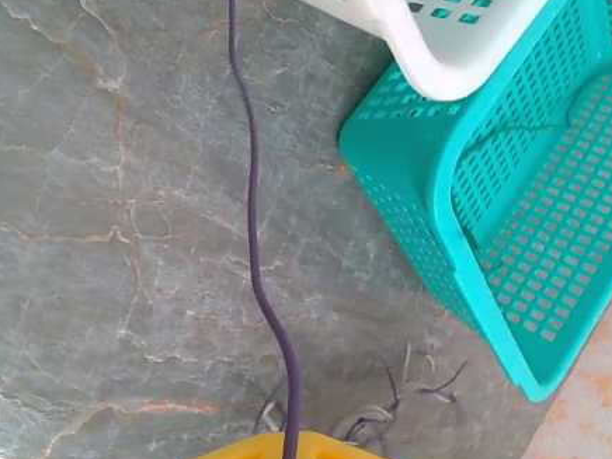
Query: i need the depth for point (525, 374)
I need it in centimeters.
Result: 35.7
Query: How far into the scene is point (364, 111), counting from the camera? I need it in centimeters.
Result: 32.1
Query: What's the camera depth reading for point (455, 458)? I need it in centimeters.
Result: 57.9
